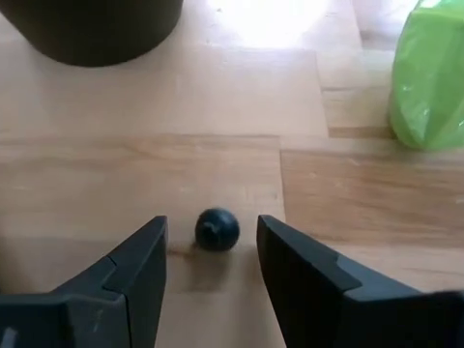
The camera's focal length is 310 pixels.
Q: How wide is the tiny dark round berry @ (216, 228), so I know how far to open the claw? Use m. Digits only.
A: 0.015
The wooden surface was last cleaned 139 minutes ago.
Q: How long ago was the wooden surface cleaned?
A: 139 minutes ago
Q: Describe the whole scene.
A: Two black gripper fingers reach in from the bottom of the view, on either side of a small dark ball-like object on a light wooden surface. A dark rounded container stands at the upper left, and something shiny and green is at the right edge.
Q: How far is the tiny dark round berry @ (216, 228) from me, looking through this camera? Use m. Digits only.
A: 0.105
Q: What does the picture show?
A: A small, dark round object sits on a wooden surface between the two black fingers of a gripper.
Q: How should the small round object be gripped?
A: Gently, from both sides.
